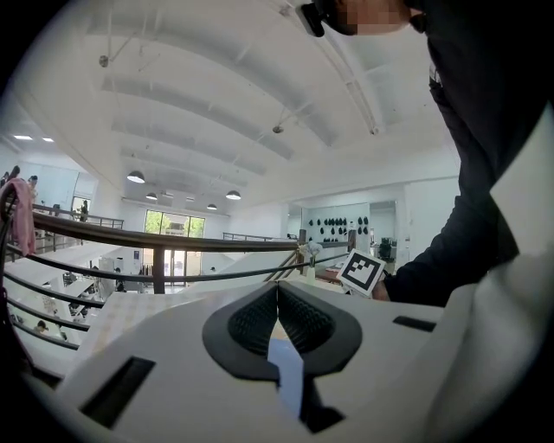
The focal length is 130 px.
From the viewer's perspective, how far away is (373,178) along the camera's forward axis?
7.664 feet

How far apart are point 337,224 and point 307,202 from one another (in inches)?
56.44

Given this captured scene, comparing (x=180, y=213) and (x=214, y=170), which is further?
(x=180, y=213)

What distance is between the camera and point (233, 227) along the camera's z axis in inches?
274.57

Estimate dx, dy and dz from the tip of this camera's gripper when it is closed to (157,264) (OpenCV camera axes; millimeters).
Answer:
(-632, 187, 416)

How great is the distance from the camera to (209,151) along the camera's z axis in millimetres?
3817

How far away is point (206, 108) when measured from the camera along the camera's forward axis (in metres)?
2.332

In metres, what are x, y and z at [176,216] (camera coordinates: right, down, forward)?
(-5.452, -0.109, 6.143)

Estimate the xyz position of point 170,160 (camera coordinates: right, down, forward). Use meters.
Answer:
(-4.037, -2.246, 3.988)

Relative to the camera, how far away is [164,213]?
18.877 feet

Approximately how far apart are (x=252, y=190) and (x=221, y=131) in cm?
294.3

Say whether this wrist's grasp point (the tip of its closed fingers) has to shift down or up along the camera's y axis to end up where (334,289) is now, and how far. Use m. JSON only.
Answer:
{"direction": "down", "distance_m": 0.399}

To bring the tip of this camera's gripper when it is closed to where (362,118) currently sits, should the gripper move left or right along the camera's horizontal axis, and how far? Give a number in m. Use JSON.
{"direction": "right", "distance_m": 1.702}

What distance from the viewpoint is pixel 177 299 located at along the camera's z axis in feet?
1.455

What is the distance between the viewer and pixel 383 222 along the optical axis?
5566 millimetres

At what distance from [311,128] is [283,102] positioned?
0.897 metres

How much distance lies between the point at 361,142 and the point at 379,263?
3583 millimetres

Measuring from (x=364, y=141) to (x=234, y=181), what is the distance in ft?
17.084

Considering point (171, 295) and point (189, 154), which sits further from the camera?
point (189, 154)

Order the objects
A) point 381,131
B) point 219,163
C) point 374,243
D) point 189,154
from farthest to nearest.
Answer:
point 374,243 > point 219,163 > point 189,154 > point 381,131

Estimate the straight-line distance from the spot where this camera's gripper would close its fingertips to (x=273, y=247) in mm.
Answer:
954

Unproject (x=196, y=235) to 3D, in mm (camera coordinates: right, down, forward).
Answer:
(-4697, 1005, 6969)

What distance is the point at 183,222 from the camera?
642.4 cm

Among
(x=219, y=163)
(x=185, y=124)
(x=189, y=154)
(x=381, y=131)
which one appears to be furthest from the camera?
(x=219, y=163)

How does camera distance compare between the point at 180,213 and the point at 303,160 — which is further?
the point at 180,213

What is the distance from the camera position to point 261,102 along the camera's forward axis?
88.56 inches

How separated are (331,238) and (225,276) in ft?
15.839
